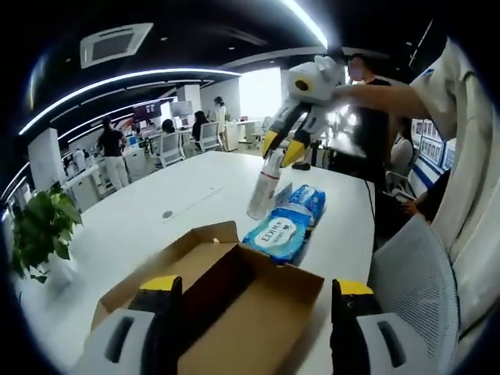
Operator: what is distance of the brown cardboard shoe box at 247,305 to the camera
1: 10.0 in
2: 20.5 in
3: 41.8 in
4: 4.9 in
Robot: 1
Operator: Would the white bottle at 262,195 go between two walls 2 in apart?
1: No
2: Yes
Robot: 2
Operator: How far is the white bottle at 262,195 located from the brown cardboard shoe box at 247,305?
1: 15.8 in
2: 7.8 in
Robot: 2
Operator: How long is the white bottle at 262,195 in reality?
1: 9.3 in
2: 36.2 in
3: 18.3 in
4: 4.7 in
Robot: 4
